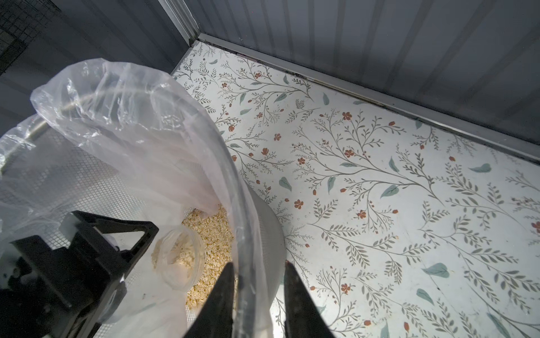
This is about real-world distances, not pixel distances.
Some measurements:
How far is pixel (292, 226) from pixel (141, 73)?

31.2 cm.

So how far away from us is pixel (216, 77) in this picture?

52.2 cm.

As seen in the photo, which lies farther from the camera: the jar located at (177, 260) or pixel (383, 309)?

The jar located at (177, 260).

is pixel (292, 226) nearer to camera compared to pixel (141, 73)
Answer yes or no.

No.

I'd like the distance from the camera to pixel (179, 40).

61.5 cm.

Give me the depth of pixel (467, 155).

31.0 cm.

